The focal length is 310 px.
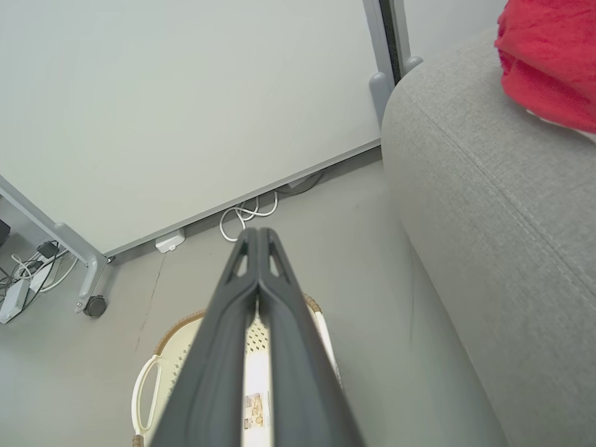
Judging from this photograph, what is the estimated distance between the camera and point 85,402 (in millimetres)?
645

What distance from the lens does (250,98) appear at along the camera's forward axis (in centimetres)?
68.6

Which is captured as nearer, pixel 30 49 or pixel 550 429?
pixel 550 429

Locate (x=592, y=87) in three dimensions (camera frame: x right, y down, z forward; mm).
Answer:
(184, -85, 200)

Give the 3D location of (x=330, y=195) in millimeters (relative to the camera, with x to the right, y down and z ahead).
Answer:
(87, -76, 852)

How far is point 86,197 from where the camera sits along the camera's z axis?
2.556 feet

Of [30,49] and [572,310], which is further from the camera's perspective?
[30,49]

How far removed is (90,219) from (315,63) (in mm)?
750

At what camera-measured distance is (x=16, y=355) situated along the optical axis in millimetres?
849

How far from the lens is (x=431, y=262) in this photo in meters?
0.398

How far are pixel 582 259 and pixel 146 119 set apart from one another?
2.491ft

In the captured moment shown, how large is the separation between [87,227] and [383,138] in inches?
33.95

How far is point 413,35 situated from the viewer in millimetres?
663

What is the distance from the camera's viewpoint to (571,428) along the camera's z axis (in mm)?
188

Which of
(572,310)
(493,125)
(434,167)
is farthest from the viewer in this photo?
(434,167)

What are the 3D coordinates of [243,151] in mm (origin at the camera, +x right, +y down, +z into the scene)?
(-141, -185, 771)

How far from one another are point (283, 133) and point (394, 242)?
14.42 inches

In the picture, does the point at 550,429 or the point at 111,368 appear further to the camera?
the point at 111,368

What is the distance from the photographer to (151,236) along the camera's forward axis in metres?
0.904

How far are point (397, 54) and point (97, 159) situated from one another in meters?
0.757

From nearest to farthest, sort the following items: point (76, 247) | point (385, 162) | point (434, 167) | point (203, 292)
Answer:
1. point (434, 167)
2. point (385, 162)
3. point (203, 292)
4. point (76, 247)

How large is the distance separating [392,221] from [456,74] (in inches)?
15.44

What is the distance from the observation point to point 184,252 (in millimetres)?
907
